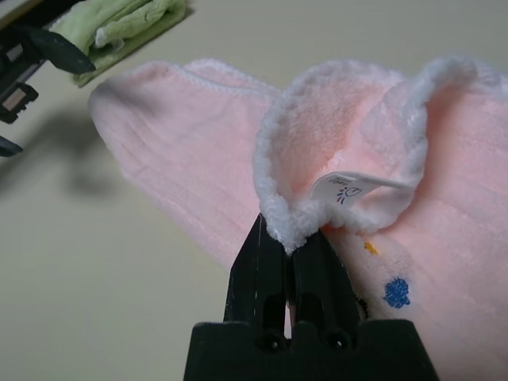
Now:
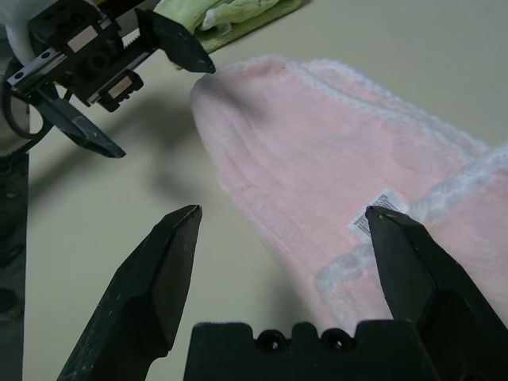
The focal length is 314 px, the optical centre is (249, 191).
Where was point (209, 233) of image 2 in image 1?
[120, 212]
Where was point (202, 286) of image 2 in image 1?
[117, 252]
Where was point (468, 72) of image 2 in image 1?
[303, 53]
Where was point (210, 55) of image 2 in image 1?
[109, 69]
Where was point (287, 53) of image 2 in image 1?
[173, 58]
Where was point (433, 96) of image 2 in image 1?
[280, 74]
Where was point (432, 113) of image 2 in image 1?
[279, 87]
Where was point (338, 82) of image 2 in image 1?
[212, 75]
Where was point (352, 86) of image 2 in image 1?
[223, 76]
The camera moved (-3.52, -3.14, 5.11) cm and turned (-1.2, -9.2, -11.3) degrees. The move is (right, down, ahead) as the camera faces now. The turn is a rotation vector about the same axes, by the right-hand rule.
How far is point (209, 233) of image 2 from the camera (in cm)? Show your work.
In image 1: (120, 212)
Lens distortion: small
With the camera's turn undone = (120, 212) rotated by (1.2, 9.2, 11.3) degrees = (175, 185)
Shift in y = 185 - 233 = -48 px
Pixels from centre = 185 - 191 = -6 px
Depth = (focal length * move down - pixels from centre * move ahead) / shift = (314 * (-3.14) - (-6) * 5.11) / (-48) = (-985.96 - (-30.66)) / (-48) = -955.3 / (-48) = 19.9 cm
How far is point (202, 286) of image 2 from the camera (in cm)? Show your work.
In image 1: (117, 252)
Lens distortion: small
With the camera's turn undone = (117, 252) rotated by (1.2, 9.2, 11.3) degrees = (165, 221)
Shift in y = 221 - 286 = -65 px
Pixels from centre = 221 - 191 = 30 px
Depth = (focal length * move down - pixels from centre * move ahead) / shift = (314 * (-3.14) - 30 * 5.11) / (-65) = (-985.96 - 153.3) / (-65) = -1139.26 / (-65) = 17.5 cm
